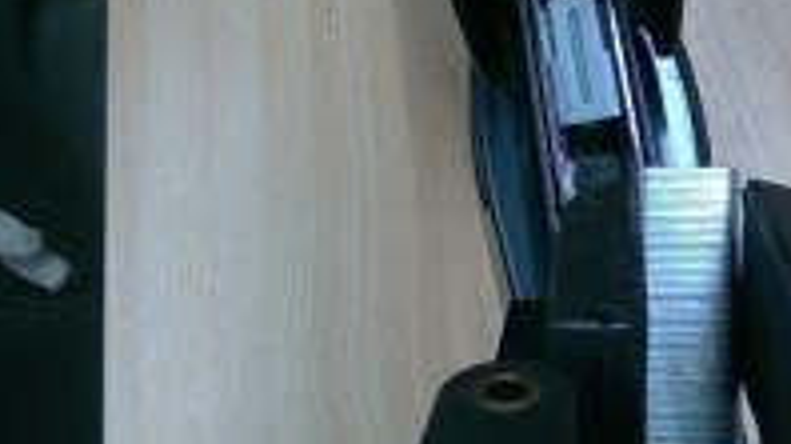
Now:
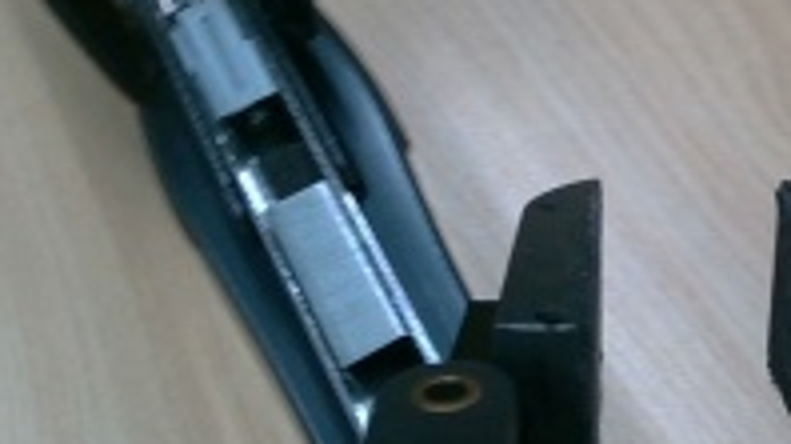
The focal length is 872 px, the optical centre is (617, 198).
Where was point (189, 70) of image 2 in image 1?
[545, 58]
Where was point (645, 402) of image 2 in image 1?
out of view
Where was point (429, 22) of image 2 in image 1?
[765, 43]
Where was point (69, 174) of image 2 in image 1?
[391, 89]
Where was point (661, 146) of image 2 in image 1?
out of view
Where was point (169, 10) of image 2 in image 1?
out of view
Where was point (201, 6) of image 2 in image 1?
out of view
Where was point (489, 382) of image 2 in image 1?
on the gripper
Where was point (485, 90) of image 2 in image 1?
out of view
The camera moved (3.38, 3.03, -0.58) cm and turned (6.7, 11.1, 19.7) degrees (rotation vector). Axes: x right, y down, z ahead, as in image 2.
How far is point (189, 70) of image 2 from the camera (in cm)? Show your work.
Match in image 1: (545, 58)
Lens distortion: small
Corrected for the turn = (545, 58) rotated by (-6.7, -11.1, -19.7) degrees = (347, 219)
Shift in x = 347 - 189 = 158 px
Pixels from centre = 347 - 617 = -270 px
Depth = (focal length * move right - pixels from centre * move ahead) / shift = (872 * 3.38 - (-270) * (-0.58)) / 158 = (2947.36 - 156.6) / 158 = 2790.76 / 158 = 17.7 cm
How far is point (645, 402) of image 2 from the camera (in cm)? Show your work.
Match in image 1: out of view, so can't triangulate
Depth ~ 18.3 cm
